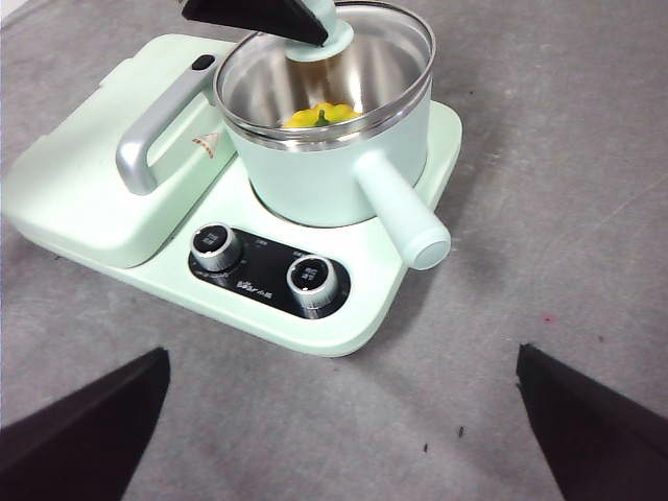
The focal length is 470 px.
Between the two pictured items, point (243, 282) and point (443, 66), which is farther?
point (443, 66)

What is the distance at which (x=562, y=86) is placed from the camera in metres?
0.492

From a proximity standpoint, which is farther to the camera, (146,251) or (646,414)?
(146,251)

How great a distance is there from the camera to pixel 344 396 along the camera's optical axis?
343mm

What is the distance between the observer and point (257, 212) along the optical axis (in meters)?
0.385

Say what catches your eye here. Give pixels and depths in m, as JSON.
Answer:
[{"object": "black control panel", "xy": [266, 273], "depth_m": 0.347}]

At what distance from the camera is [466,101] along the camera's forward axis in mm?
501

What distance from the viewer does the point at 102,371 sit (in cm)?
38.6

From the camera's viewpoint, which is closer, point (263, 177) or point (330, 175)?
point (330, 175)

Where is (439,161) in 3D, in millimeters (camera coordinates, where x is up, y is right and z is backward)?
(72, 80, -388)

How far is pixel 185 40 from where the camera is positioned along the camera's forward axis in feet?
1.595

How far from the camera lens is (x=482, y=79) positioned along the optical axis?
517 mm

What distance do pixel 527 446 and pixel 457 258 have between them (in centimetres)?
15.1

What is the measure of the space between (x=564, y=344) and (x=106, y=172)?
380 mm

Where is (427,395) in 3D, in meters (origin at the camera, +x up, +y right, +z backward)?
(-0.104, 0.060, -0.335)

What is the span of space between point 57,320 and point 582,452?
0.446 m

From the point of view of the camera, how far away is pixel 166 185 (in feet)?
1.228

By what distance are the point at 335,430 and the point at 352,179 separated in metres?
0.176
